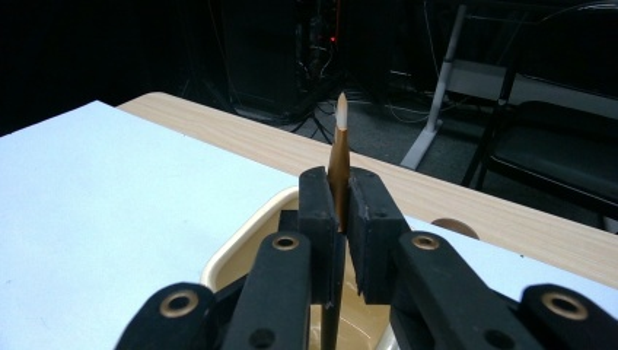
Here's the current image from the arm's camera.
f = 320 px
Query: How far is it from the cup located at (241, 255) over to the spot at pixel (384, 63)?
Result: 177 cm
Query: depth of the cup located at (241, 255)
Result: 15 cm
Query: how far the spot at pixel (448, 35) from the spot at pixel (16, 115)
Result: 185 cm
